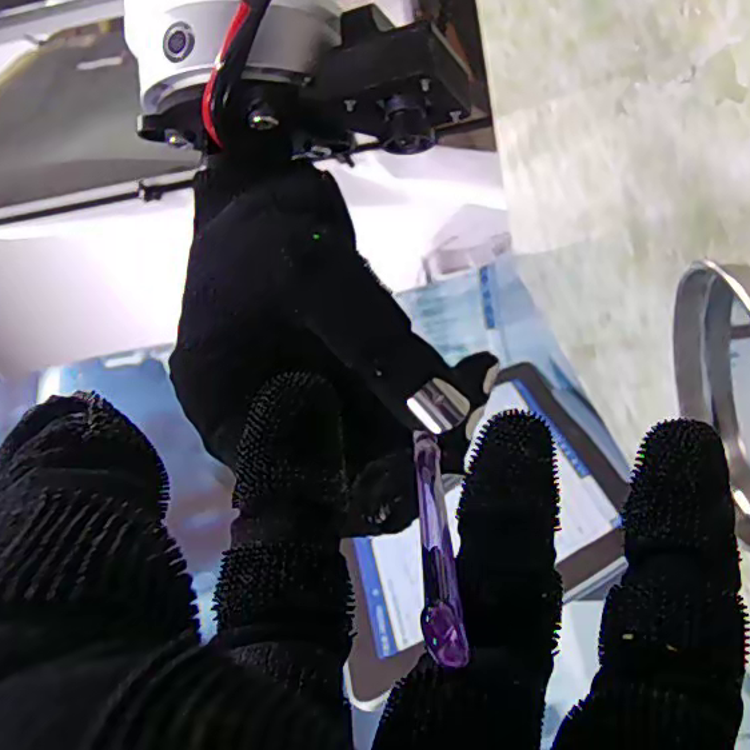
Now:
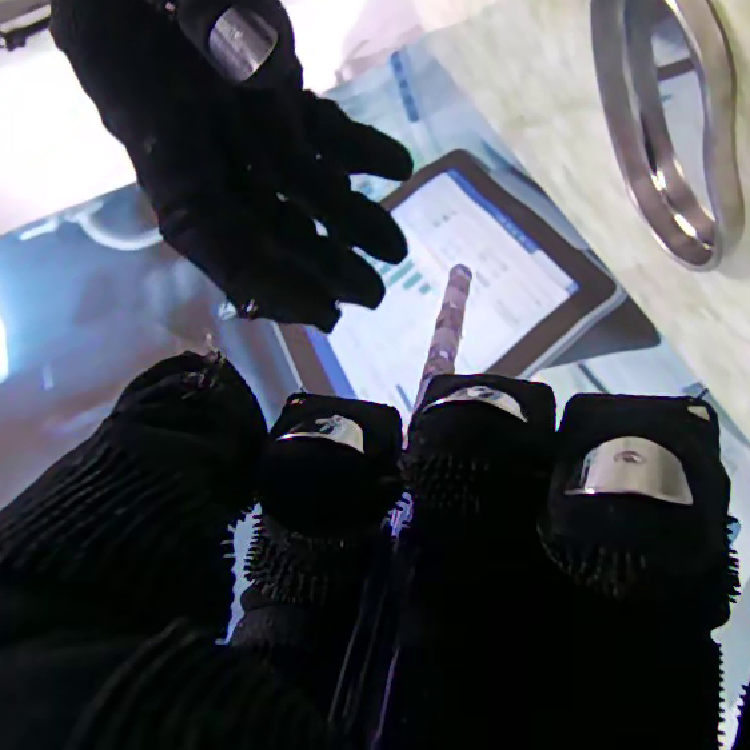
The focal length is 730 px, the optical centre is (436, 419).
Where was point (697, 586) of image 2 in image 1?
on the gripper
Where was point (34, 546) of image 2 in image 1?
on the gripper
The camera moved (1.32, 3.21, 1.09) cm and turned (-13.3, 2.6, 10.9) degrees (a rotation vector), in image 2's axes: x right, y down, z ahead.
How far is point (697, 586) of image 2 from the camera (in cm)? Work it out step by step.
In image 1: it moves with the camera, so can't triangulate
Depth ≈ 8.5 cm
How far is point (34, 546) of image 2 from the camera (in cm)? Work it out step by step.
In image 1: it moves with the camera, so can't triangulate
Depth ≈ 7.0 cm
